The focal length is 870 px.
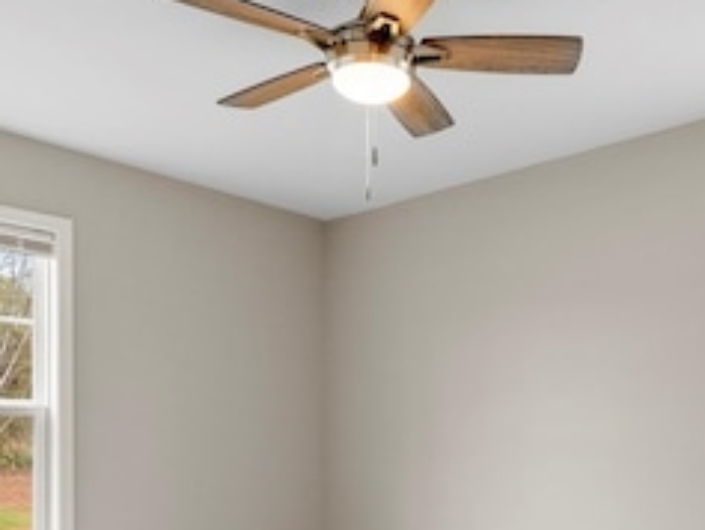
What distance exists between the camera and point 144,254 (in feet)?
13.9

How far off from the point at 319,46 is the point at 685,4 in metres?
1.09

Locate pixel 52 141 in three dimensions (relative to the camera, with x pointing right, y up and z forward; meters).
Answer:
(-1.24, 0.48, 3.97)

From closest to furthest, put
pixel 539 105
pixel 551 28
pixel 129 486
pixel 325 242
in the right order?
pixel 551 28
pixel 539 105
pixel 129 486
pixel 325 242

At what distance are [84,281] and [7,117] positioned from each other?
73 cm

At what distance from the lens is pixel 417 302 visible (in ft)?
14.7

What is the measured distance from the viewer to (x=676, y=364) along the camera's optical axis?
11.0 ft

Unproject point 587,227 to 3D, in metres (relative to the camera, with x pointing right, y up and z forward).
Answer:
(1.04, 0.15, 3.77)

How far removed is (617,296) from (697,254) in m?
0.39

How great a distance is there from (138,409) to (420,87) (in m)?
2.28

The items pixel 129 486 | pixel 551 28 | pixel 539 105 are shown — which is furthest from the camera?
pixel 129 486

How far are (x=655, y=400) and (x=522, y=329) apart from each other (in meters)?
0.78

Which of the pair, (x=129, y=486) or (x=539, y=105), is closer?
(x=539, y=105)

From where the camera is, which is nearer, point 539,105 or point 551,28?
point 551,28

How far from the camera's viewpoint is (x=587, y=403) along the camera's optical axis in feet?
11.9

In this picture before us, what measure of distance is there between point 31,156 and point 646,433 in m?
2.82

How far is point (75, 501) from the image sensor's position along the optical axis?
3810 millimetres

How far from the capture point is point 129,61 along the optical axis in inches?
124

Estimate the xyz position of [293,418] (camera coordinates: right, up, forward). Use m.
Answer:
(-0.31, -0.86, 4.76)

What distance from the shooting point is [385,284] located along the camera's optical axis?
15.4ft

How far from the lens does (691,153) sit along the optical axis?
11.3 ft

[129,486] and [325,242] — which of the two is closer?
[129,486]

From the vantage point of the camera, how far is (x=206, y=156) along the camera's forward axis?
4.07 m
